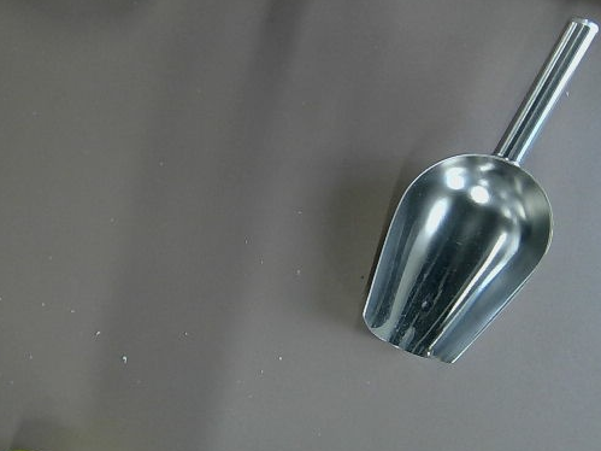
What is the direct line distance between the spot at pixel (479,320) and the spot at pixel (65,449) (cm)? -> 31 centimeters
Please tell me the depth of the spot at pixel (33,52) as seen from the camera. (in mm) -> 396 millimeters
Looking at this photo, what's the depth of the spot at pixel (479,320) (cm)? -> 37 centimeters
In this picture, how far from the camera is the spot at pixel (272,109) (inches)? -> 16 inches
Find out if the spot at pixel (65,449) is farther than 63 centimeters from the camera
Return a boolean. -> False
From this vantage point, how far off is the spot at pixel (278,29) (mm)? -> 392 millimeters
